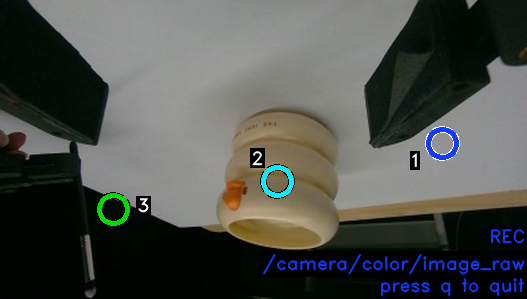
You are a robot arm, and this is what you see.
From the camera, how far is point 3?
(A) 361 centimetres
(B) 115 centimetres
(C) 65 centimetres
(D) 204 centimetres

(B)

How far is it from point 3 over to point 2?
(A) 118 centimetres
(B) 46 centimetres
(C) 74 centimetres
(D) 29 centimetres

(A)

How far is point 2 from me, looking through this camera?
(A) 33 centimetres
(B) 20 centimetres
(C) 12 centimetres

(B)

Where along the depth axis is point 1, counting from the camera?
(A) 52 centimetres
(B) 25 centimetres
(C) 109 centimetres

(B)

